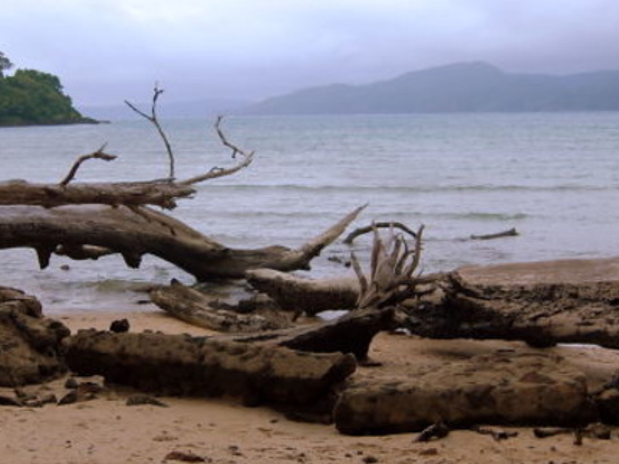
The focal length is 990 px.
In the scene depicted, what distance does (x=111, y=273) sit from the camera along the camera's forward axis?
14.1 metres

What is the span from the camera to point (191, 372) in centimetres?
652

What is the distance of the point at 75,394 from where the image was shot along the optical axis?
6.26 m

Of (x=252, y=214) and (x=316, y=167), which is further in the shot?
(x=316, y=167)

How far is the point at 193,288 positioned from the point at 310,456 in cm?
681

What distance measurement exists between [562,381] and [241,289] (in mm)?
6577

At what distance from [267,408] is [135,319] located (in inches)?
175

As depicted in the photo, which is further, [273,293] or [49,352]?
[273,293]

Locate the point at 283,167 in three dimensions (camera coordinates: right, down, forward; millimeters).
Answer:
(-1038, -2546, 39364)

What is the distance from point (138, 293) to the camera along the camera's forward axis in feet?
41.3

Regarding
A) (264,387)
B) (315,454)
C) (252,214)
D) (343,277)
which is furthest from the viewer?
(252,214)

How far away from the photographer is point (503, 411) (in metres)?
5.90

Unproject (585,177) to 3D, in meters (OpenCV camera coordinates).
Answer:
(8.41, -1.66, 31.24)

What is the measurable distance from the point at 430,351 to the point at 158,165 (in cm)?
3379

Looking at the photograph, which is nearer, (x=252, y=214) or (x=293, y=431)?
(x=293, y=431)

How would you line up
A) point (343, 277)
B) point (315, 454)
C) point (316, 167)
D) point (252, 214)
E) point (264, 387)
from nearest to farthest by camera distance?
point (315, 454)
point (264, 387)
point (343, 277)
point (252, 214)
point (316, 167)

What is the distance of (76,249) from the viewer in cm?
1170

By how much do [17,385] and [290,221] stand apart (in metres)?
14.8

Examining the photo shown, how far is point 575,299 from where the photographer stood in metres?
7.62

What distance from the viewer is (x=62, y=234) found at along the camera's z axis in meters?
11.4

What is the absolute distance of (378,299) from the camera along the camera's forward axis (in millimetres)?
8167

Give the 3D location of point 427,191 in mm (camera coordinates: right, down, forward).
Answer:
(3201, -1092, 27558)

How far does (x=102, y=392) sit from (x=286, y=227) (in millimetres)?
13968
